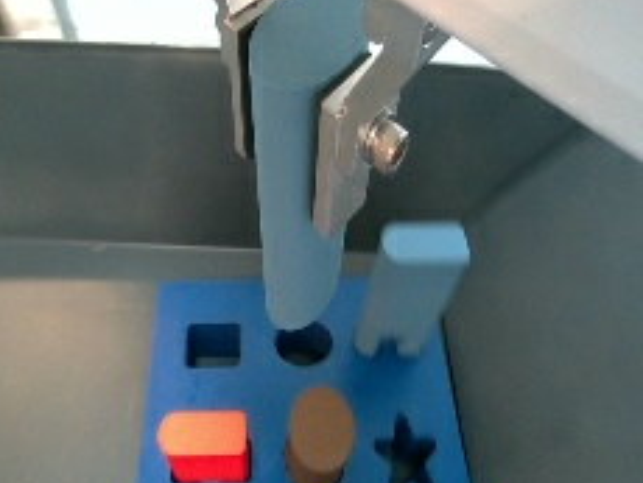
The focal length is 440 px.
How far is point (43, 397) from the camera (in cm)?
37.1
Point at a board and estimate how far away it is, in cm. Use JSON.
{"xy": [264, 389], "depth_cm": 32.8}
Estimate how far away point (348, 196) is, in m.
0.134
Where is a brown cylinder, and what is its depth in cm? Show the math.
Pixel: (317, 436)
Edge pixels: (289, 441), (353, 441)
Size in pixels = 353 − 289 = 64 px
Real size ≈ 3.9 cm
Depth = focal length × real size ÷ size in pixels = 440 × 3.9 ÷ 64 = 26.8 cm
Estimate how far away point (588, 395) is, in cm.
30.3
